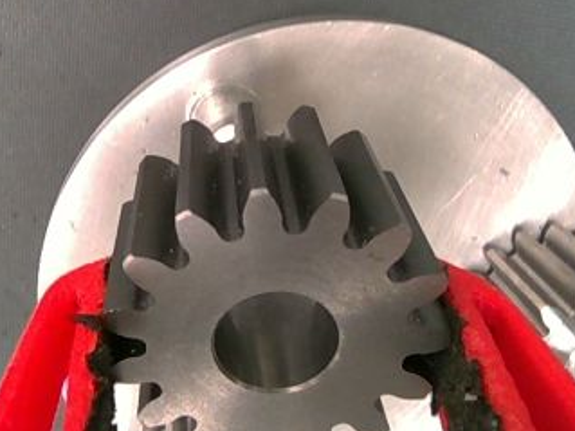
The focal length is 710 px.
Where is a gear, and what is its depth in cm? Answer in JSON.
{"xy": [280, 280], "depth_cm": 8.0}
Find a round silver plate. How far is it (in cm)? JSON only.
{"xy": [483, 159], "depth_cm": 16.6}
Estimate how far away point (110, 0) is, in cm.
15.5
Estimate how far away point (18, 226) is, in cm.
16.9
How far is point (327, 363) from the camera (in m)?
0.085
